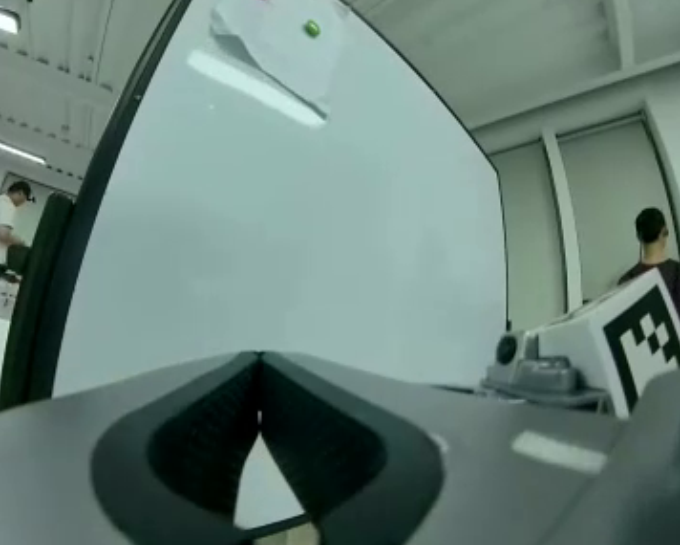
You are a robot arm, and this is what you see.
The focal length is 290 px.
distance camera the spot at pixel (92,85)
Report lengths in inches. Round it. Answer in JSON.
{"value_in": 64}
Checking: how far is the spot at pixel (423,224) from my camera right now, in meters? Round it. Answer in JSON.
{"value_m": 0.54}
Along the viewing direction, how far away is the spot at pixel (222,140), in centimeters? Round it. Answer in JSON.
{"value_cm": 25}
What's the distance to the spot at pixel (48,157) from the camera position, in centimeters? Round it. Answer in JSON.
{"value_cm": 266}
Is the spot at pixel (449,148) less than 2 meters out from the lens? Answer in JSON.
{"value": true}
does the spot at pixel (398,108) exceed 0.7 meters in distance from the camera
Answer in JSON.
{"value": false}
